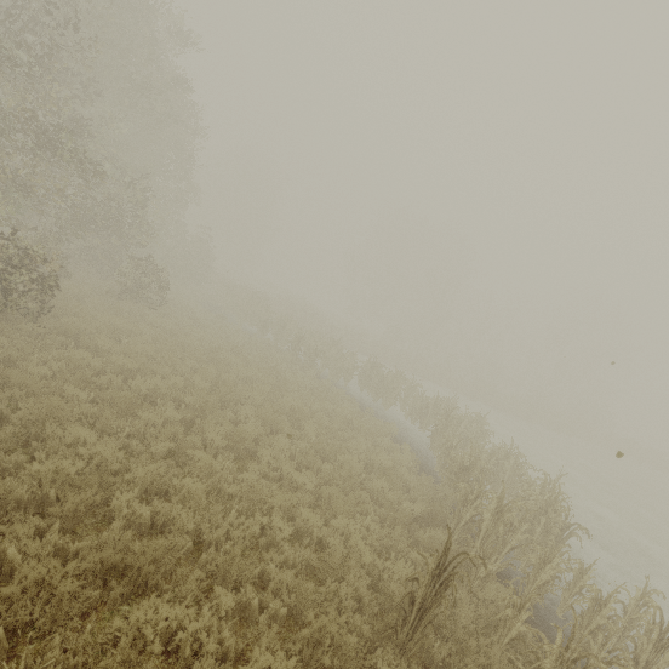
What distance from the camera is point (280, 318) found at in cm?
2375

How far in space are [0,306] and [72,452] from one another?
568 cm

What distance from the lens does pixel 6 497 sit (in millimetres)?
4950

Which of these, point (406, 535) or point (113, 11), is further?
point (113, 11)

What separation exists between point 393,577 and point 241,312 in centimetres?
1970

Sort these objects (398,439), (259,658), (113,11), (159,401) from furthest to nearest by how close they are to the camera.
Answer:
(113,11) > (398,439) > (159,401) > (259,658)

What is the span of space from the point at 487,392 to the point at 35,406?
34157 millimetres

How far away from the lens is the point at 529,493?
9851 mm

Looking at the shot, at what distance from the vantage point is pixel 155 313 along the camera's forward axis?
16.5m

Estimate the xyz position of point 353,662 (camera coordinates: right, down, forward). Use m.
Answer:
(0.22, 3.84, 4.35)

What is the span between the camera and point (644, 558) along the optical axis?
1306 cm

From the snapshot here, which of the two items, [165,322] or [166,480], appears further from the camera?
[165,322]

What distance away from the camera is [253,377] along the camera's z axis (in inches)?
539

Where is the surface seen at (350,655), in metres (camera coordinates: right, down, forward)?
(0.19, 3.79, 4.40)

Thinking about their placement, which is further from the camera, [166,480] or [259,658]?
[166,480]

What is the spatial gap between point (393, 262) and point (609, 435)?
3334 centimetres

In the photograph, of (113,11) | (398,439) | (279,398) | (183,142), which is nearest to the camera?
(279,398)

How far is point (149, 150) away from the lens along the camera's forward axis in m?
22.6

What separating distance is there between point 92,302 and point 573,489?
23.0 metres

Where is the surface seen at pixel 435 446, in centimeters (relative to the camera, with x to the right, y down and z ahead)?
(383, 425, 1433)

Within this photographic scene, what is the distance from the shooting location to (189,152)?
2380 cm
